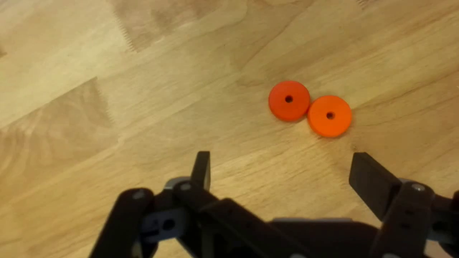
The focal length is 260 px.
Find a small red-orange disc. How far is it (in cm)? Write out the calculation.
Position in the image: (289, 99)
Edge pixels: (268, 101), (310, 101)
Apparent span = 310 - 268 = 42 px
Real span ≈ 3.6 cm
Depth = focal length × real span / apparent span = 260 × 3.6 / 42 = 22.3 cm
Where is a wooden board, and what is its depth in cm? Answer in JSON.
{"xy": [139, 78], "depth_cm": 26.7}
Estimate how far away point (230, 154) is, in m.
0.245
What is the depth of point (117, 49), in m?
0.275
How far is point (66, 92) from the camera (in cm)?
27.5
